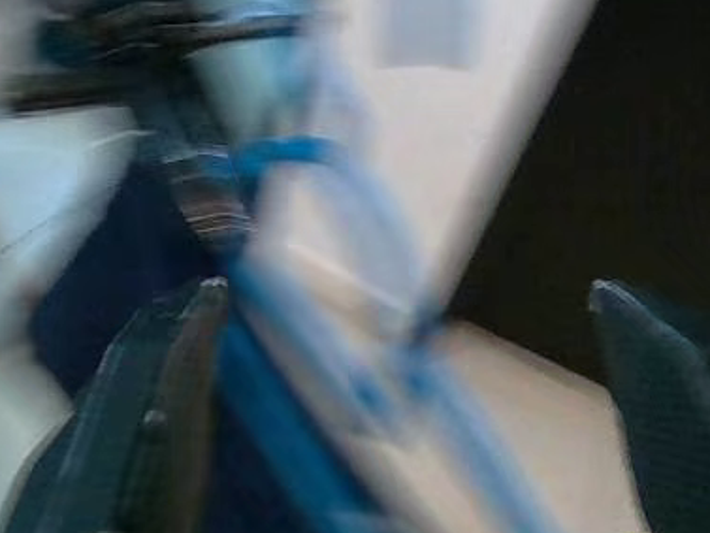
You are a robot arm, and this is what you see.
From this vantage point, how far off is the point at (129, 452)?

0.075 meters

Depth estimate for the point at (145, 481), please.

0.074 meters

What is the Euclidean distance between the point at (113, 420) and the point at (129, 452)?

0.004 meters

How far into the scene is the point at (665, 345), counting from the camera?

0.092 meters

For this image, determine the depth of the point at (113, 420).

0.077 meters

